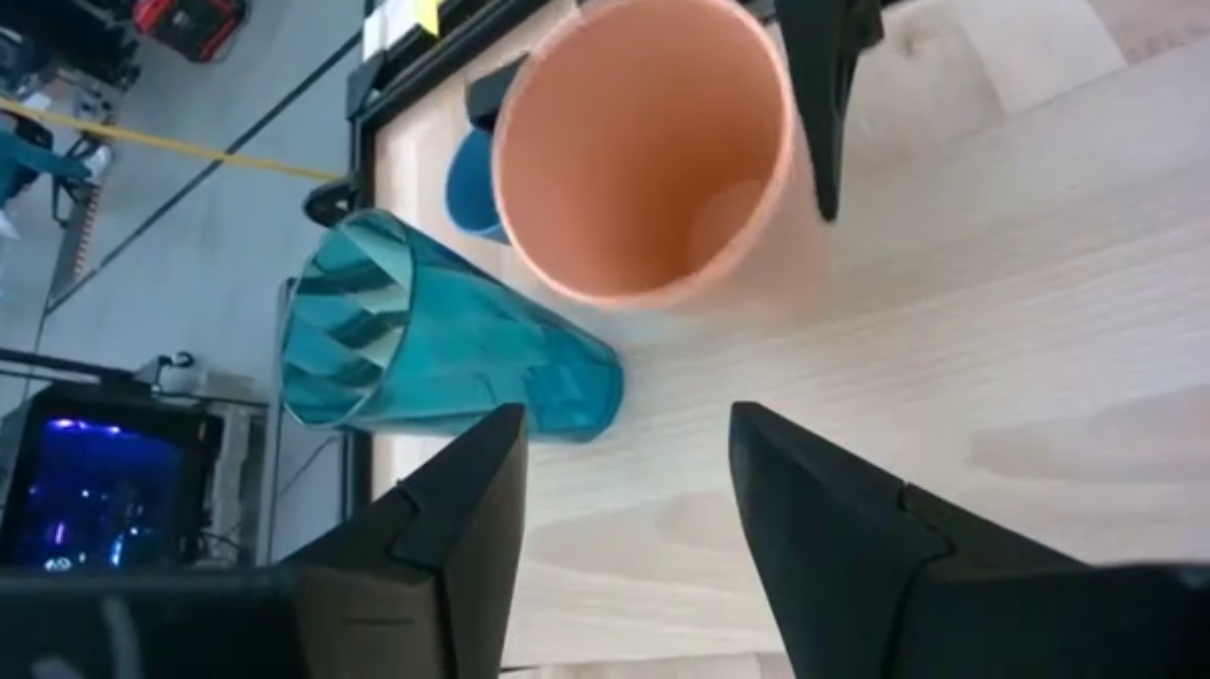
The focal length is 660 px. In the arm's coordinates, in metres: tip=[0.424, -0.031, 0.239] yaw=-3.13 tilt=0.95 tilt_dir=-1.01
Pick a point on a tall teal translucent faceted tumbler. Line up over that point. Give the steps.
Tall teal translucent faceted tumbler: pixel (420, 345)
Spot straight below the gripper: (895, 534)
Error right in the image ≈ -0.118 m
Error up in the image ≈ 0.062 m
Image right, in the arm's axes = (cos(yaw), sin(yaw)) = (cos(-3.13), sin(-3.13)) = (-1.000, -0.012)
Image up, in the arm's axes = (-sin(yaw), cos(yaw)) = (0.012, -1.000)
Move = error right × image right + error up × image up = -0.118 × (-1.000, -0.012) + 0.062 × (0.012, -1.000) = (0.119, -0.061) m
Goal = tip + move = (0.424, -0.031) + (0.119, -0.061) = (0.543, -0.092) m
Length of the move = √(0.119² + (-0.061)²) = 0.134 m
Lined up before the move (within 0.02 m)? 0.134 ≥ 0.02, so no
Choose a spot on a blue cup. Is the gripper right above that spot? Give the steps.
Blue cup: pixel (470, 178)
Spot straight below the gripper: (895, 534)
Error right in the image ≈ -0.191 m
Error up in the image ≈ 0.220 m
Image right, in the arm's axes = (cos(yaw), sin(yaw)) = (cos(-3.13), sin(-3.13)) = (-1.000, -0.012)
Image up, in the arm's axes = (-sin(yaw), cos(yaw)) = (0.012, -1.000)
Move = error right × image right + error up × image up = -0.191 × (-1.000, -0.012) + 0.220 × (0.012, -1.000) = (0.194, -0.218) m
Goal = tip + move = (0.424, -0.031) + (0.194, -0.218) = (0.618, -0.249) m
Length of the move = √(0.194² + (-0.218)²) = 0.292 m
Lined up (within 0.02 m)? 0.292 ≥ 0.02, so no
